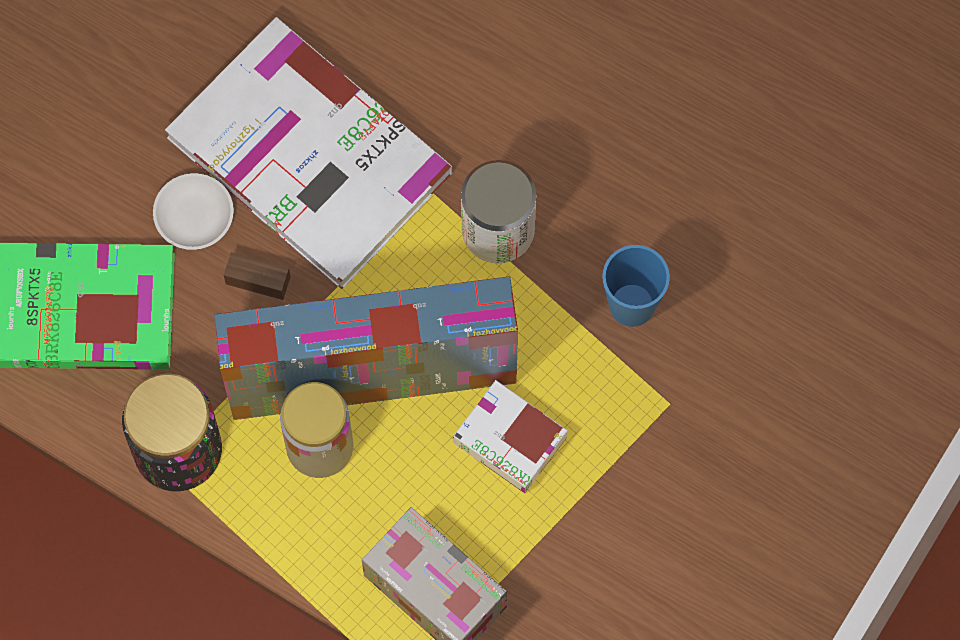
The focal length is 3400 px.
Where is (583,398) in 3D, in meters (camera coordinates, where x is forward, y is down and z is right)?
(3.394, 0.078, 0.103)

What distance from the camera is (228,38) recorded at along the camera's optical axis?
138.16 inches

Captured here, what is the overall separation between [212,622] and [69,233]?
2.618 feet

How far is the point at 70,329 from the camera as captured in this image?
11.122ft

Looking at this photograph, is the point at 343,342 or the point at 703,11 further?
the point at 703,11

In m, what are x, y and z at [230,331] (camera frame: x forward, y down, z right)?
(3.224, 0.011, -0.236)

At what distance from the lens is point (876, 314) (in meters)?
3.421

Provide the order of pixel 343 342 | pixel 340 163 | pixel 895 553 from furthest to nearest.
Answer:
1. pixel 340 163
2. pixel 343 342
3. pixel 895 553

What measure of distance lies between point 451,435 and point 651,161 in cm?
35.4

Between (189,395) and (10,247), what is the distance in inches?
11.40

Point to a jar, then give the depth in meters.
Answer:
(316, 430), 3.252 meters

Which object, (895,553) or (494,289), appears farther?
(494,289)

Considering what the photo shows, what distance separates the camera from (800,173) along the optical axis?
3.466m

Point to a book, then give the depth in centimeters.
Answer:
(309, 152), 344.4 centimeters

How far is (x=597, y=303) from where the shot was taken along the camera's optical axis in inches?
134.84

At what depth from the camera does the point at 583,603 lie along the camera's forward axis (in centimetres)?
333.5

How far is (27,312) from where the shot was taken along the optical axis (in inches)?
133.67

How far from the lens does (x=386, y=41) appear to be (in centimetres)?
350.8

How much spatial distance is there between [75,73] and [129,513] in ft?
2.642
